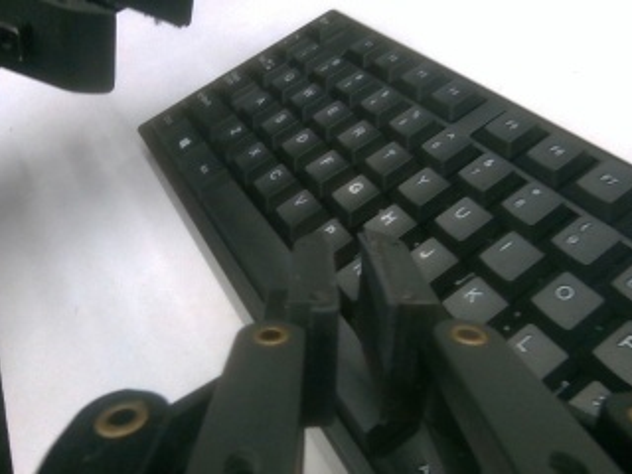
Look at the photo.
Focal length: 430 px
[INFO] proximity winner pixel (87, 220) vs pixel (200, 289): pixel (200, 289)
[INFO] estimated depth of pixel (4, 273) (millimeters): 198
[INFO] larger camera distance pixel (405, 125) or pixel (44, 64): pixel (405, 125)
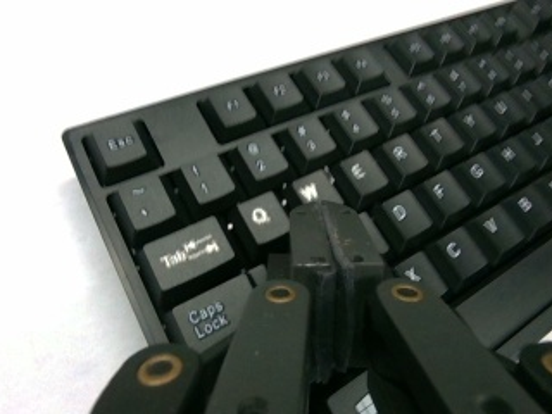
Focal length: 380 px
[INFO] proximity winner pixel (319, 97) vs pixel (292, 211): pixel (292, 211)
[INFO] estimated depth of pixel (37, 75) (millimeters): 149
[INFO] larger camera distance pixel (511, 80) or pixel (516, 194): pixel (511, 80)
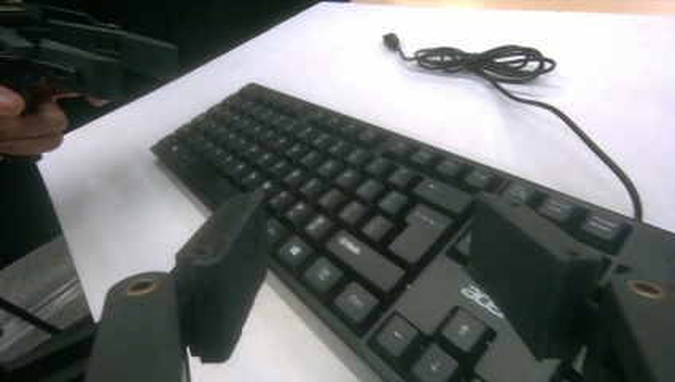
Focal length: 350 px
[INFO] proximity winner pixel (311, 167) vs pixel (29, 199): pixel (311, 167)
[INFO] estimated depth of pixel (110, 185) (millimeters): 329
[INFO] larger camera distance pixel (295, 198) or pixel (363, 86): pixel (363, 86)
